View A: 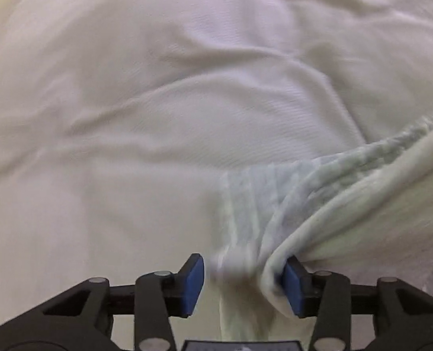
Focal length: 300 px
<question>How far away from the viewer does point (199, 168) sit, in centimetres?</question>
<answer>24.8</answer>
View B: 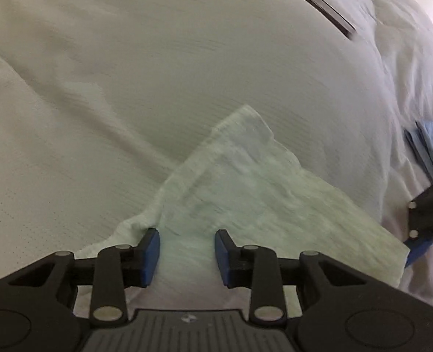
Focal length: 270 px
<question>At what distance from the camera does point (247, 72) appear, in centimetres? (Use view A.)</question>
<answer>26.7</answer>
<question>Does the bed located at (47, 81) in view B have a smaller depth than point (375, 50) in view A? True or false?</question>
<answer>True.</answer>
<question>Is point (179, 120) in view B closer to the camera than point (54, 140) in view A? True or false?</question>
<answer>True.</answer>
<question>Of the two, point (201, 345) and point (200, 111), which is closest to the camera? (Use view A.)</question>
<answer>point (201, 345)</answer>
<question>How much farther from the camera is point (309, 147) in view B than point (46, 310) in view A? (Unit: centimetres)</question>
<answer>10.6</answer>
